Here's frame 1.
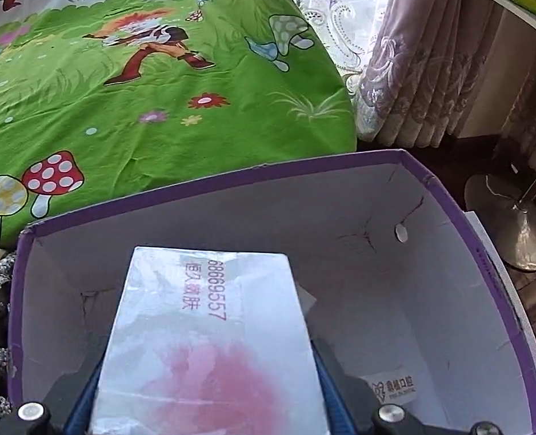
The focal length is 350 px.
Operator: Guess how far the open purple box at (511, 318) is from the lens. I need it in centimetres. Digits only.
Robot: 18.9
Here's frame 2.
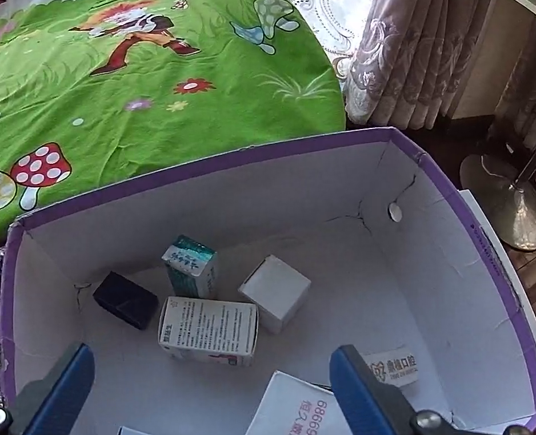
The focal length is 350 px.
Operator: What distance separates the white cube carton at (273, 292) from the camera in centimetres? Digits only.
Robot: 25.5
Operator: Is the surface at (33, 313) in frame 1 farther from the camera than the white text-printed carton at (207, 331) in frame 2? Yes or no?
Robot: No.
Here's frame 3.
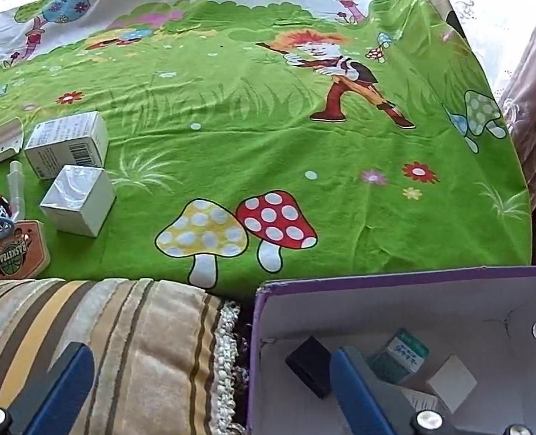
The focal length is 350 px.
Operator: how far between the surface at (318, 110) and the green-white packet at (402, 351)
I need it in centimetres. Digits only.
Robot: 24.1
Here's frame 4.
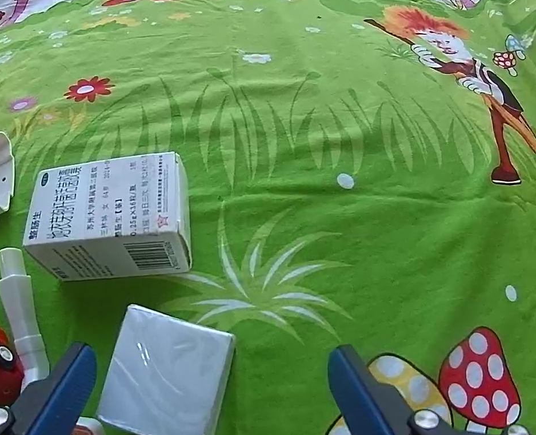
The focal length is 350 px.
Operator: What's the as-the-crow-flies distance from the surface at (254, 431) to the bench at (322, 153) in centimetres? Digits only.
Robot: 15.0
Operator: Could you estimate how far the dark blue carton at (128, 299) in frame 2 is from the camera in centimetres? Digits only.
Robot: 26.3
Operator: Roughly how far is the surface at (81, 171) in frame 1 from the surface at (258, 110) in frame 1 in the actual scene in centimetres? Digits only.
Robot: 15.5
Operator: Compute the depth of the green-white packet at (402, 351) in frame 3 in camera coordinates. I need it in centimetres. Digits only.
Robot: 23.4
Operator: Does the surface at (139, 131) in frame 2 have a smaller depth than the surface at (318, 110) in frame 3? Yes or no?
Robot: Yes.
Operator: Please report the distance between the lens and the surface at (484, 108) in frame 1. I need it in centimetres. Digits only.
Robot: 112.0
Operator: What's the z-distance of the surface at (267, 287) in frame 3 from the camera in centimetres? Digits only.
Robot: 21.6
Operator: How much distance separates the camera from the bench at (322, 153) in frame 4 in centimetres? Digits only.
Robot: 20.1
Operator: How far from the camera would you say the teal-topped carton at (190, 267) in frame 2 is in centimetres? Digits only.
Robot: 22.9
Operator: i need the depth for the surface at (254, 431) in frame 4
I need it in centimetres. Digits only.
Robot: 12.5
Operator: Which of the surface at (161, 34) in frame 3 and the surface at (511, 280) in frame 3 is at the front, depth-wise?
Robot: surface at (511, 280) in frame 3
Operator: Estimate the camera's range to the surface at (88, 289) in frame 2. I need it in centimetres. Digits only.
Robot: 28.0
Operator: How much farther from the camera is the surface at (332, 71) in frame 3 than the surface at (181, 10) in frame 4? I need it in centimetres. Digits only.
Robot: 12.3
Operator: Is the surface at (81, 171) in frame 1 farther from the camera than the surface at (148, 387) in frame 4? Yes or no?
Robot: Yes.
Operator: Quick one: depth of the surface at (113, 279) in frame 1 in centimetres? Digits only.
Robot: 27.6
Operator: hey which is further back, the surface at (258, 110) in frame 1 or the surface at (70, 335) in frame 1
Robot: surface at (258, 110) in frame 1
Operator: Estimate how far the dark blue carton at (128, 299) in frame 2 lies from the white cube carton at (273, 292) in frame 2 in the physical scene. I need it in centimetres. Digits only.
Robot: 11.7
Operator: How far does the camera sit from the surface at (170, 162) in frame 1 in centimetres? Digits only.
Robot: 25.2
